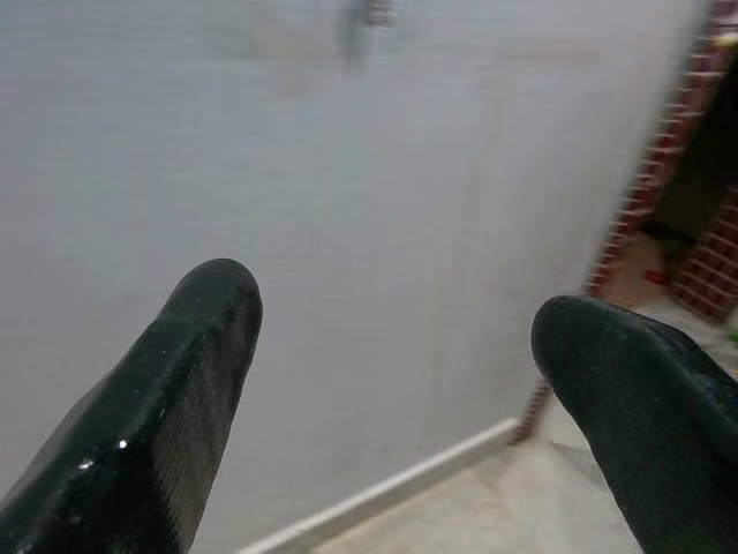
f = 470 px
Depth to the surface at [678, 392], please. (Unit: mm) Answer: 65 millimetres
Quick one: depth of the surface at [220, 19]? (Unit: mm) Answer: 327 millimetres
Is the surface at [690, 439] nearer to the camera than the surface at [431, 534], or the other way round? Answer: the surface at [690, 439]
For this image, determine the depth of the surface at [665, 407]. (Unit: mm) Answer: 66 millimetres
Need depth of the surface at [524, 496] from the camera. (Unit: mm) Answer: 890 millimetres
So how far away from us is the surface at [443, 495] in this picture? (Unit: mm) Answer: 878 millimetres
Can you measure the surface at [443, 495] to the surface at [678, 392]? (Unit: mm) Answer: 910 millimetres
